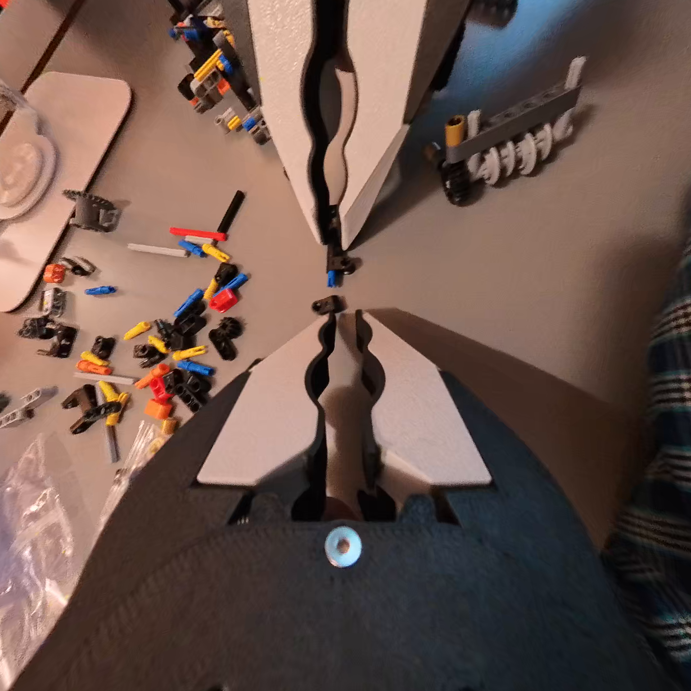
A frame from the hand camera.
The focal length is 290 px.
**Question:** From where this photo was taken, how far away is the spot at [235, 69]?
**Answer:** From the viewpoint of this photo, the spot at [235, 69] is 19.6 centimetres away.

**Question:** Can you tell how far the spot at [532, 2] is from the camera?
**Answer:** Measured from the camera, the spot at [532, 2] is 16.1 centimetres away.

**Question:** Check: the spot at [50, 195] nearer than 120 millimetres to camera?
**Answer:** No.

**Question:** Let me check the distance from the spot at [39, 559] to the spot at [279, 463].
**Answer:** The distance of the spot at [39, 559] from the spot at [279, 463] is about 22.6 centimetres.

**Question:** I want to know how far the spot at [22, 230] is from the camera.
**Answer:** From the viewpoint of this photo, the spot at [22, 230] is 25.5 centimetres away.

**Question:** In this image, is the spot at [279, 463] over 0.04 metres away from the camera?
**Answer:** Yes.

